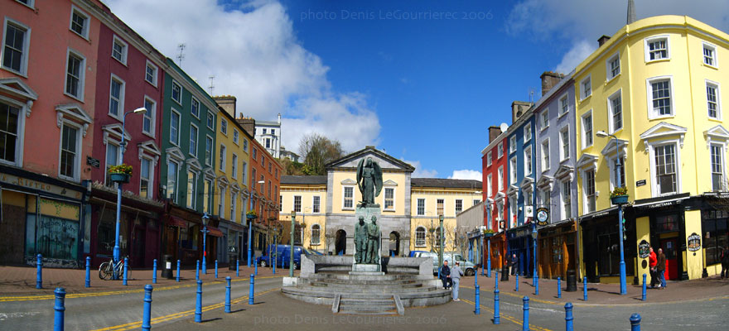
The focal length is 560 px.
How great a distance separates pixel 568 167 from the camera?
3134 centimetres

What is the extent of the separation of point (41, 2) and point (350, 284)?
55.6 feet

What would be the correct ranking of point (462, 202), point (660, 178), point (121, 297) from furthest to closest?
point (462, 202) > point (660, 178) > point (121, 297)

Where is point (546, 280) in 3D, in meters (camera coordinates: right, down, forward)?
(10.61, 6.74, 32.66)

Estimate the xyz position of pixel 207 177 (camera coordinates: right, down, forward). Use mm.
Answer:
(-11724, 897, 41812)

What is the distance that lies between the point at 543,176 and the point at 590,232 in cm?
642

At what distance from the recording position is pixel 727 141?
2477 cm

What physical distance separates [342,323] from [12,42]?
56.6ft

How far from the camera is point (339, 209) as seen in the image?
61312 millimetres

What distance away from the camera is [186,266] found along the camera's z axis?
35844 mm

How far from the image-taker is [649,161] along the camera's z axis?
2484cm

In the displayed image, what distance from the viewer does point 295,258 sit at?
137ft

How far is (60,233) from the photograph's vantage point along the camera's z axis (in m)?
23.1

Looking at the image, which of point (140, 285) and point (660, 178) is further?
point (660, 178)

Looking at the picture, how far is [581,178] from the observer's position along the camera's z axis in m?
30.4

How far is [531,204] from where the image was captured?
120 ft

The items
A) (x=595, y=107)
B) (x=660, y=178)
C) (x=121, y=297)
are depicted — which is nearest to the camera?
(x=121, y=297)

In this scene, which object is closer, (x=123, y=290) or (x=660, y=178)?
(x=123, y=290)

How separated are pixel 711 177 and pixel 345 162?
41858mm

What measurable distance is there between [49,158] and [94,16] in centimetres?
745

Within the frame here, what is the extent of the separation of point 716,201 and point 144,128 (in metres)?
28.4

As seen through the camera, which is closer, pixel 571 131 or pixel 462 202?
pixel 571 131

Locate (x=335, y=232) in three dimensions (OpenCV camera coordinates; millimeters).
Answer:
(-3052, 7209, 59781)
